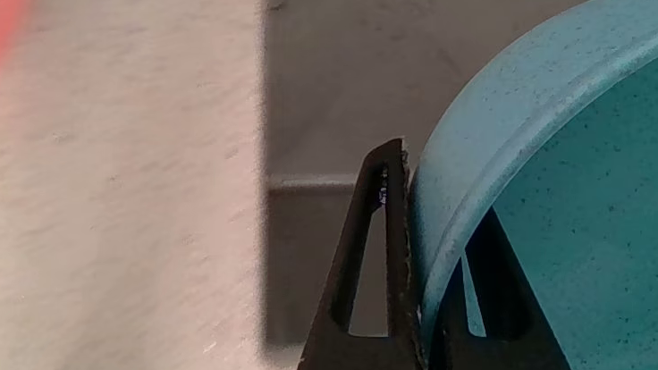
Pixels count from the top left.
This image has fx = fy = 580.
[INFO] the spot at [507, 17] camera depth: 49.3cm.
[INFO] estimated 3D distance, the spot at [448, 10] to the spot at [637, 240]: 36.5cm.
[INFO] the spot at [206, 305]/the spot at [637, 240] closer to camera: The spot at [637, 240].
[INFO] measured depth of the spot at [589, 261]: 15.2cm.
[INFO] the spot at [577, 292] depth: 15.4cm.
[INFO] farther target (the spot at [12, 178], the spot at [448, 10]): The spot at [448, 10].
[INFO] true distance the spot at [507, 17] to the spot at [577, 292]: 39.0cm.
